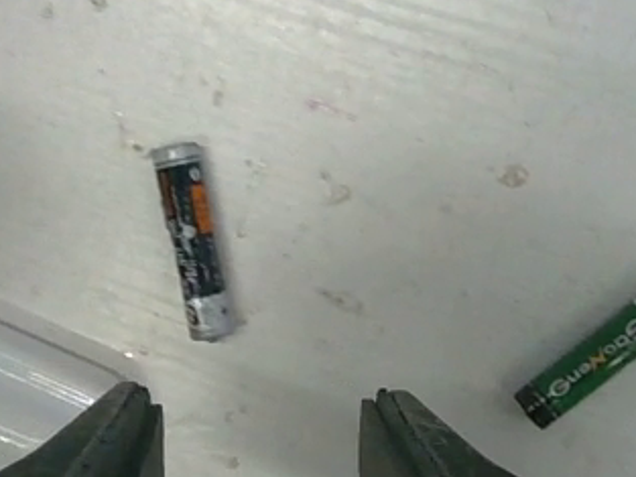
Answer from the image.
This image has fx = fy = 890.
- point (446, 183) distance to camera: 18.9 cm
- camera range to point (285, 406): 19.7 cm
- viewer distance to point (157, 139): 19.2 cm
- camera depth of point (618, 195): 18.6 cm
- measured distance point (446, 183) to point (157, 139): 6.3 cm
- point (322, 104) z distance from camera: 18.9 cm
